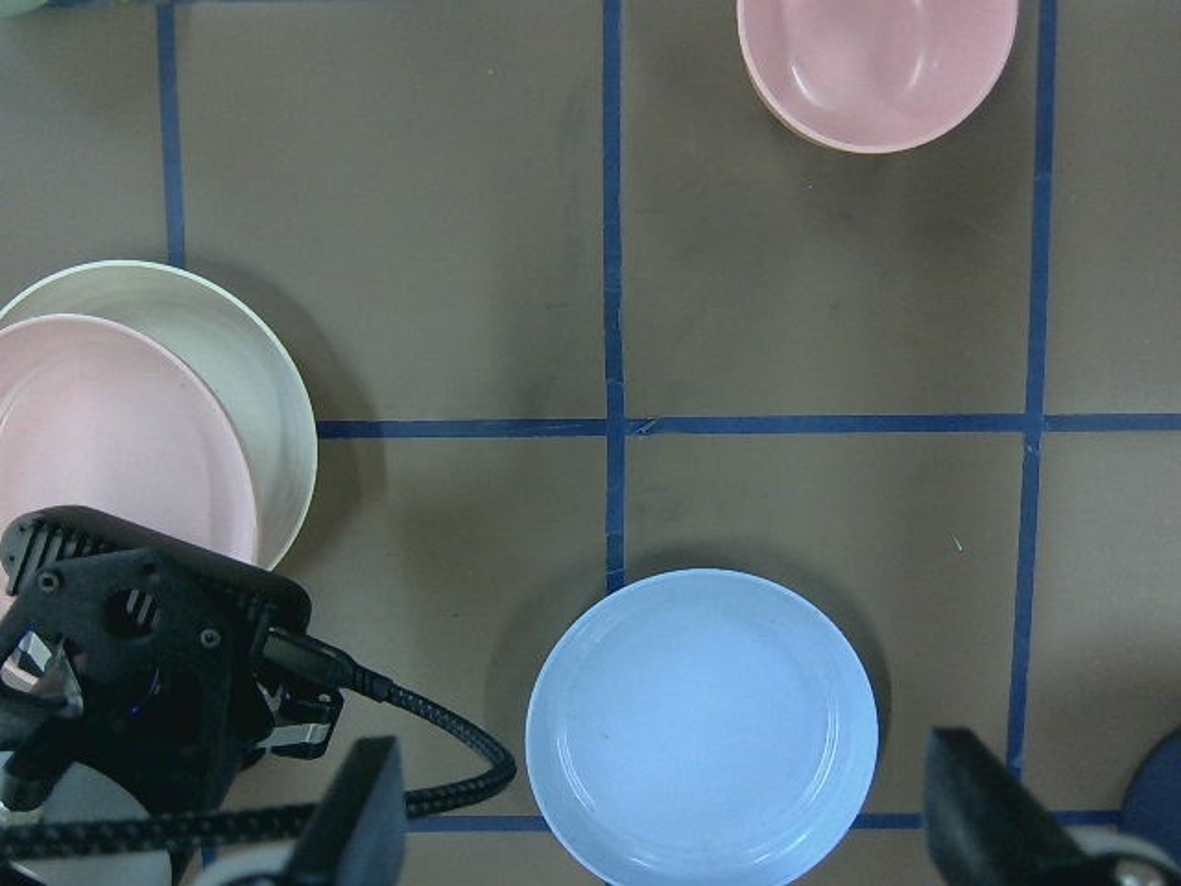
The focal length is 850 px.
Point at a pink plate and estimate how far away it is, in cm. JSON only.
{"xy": [862, 74], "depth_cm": 46.5}
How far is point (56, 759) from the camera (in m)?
0.24
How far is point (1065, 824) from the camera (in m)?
0.52
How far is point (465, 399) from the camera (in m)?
0.49
